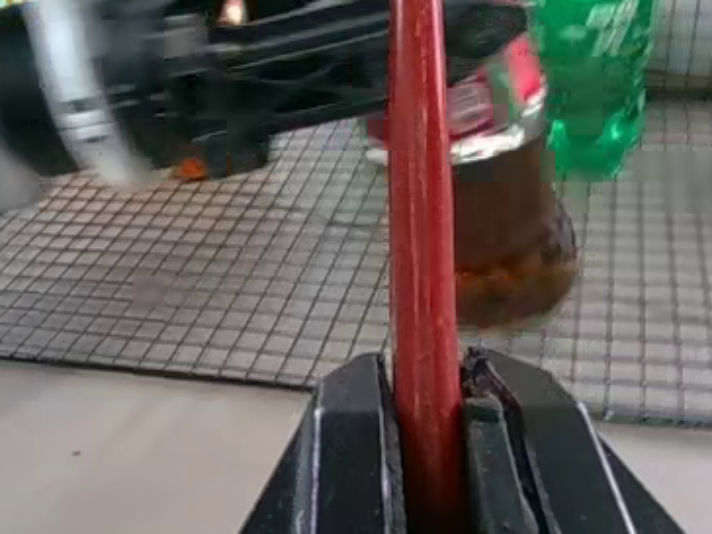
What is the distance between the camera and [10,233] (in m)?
0.418

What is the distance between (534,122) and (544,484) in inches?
8.69

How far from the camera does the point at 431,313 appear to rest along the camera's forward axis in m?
0.077

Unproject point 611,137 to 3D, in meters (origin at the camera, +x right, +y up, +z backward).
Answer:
(0.121, 0.061, -0.369)

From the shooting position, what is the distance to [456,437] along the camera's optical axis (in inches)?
2.86

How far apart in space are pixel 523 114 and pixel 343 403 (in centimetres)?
20.5

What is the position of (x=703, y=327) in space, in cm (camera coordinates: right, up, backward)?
(13.5, -2.4, -29.9)

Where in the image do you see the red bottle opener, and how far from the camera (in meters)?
[415,173], 0.084 meters

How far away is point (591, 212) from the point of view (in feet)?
1.208

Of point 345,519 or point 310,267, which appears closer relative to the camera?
point 345,519

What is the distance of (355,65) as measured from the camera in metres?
0.205

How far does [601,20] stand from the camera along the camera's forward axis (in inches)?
13.14

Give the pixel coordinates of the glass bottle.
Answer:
(503, 222)

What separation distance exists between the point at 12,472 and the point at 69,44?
168mm

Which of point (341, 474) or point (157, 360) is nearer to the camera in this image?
point (341, 474)

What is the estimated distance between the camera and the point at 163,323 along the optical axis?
340 millimetres

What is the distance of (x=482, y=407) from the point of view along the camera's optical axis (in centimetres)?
7.4

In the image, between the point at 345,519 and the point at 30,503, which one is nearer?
the point at 345,519

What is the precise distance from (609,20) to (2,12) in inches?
9.42
